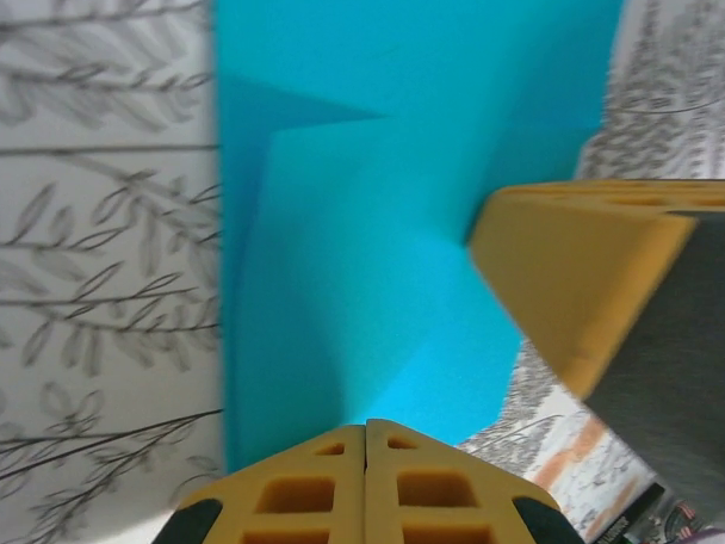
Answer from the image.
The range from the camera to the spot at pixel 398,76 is 7.7 cm.
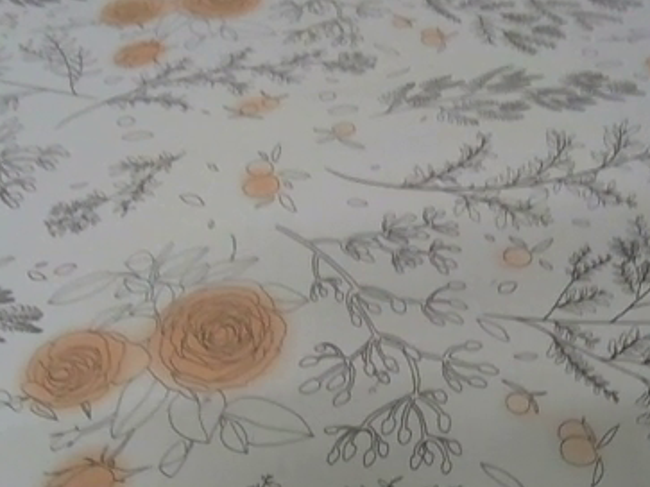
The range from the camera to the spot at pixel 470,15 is 33.1 cm.
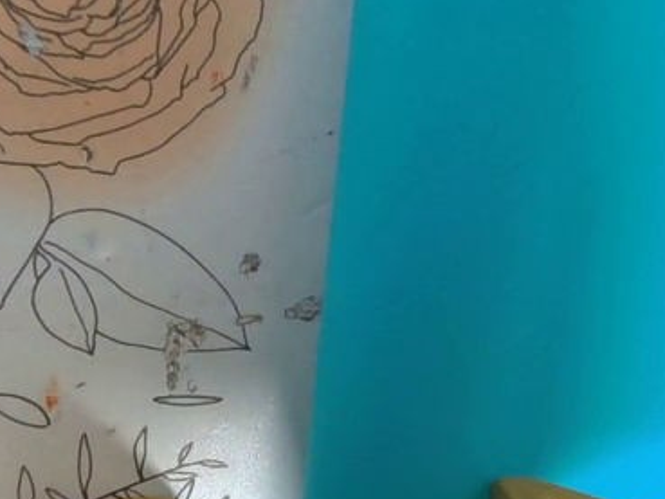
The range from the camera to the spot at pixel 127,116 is 7.1 cm.
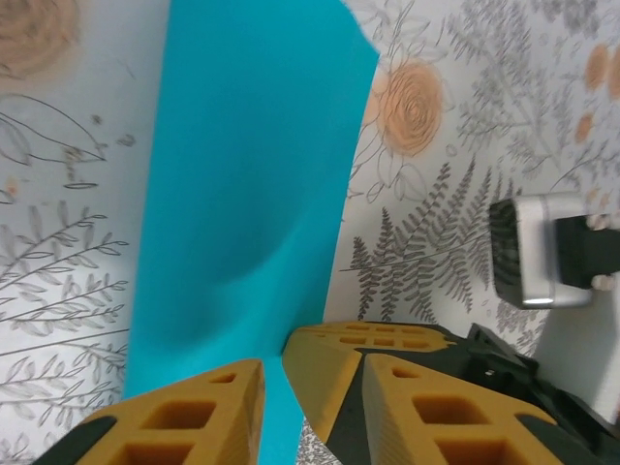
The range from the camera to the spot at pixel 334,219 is 16.0 cm.
